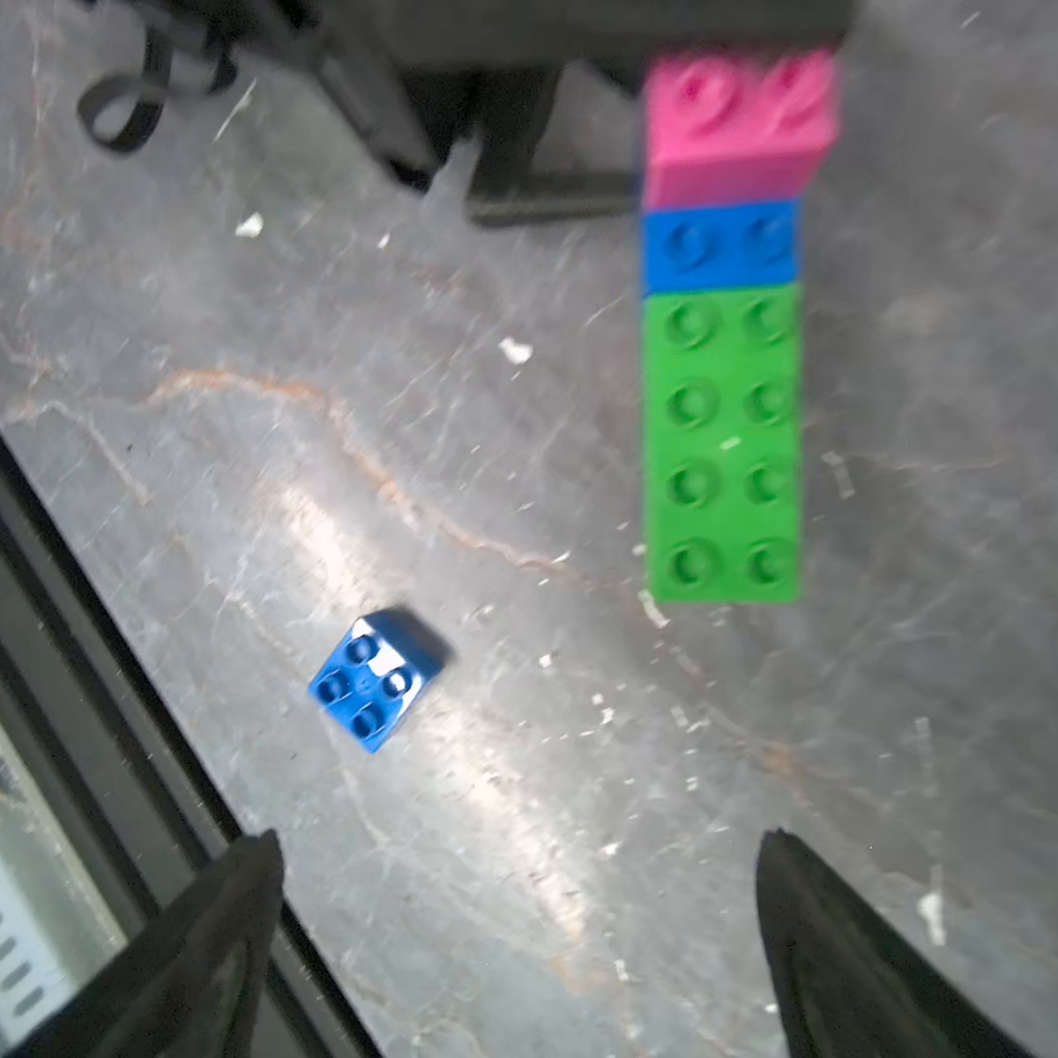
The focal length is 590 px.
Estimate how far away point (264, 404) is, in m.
0.230
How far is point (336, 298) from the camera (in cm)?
22.5
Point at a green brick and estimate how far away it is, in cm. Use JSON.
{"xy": [723, 339], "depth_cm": 12.5}
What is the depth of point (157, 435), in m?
0.237
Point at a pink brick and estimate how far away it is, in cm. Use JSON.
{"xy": [741, 119], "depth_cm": 10.8}
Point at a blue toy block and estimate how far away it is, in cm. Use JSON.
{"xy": [723, 248], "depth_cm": 12.4}
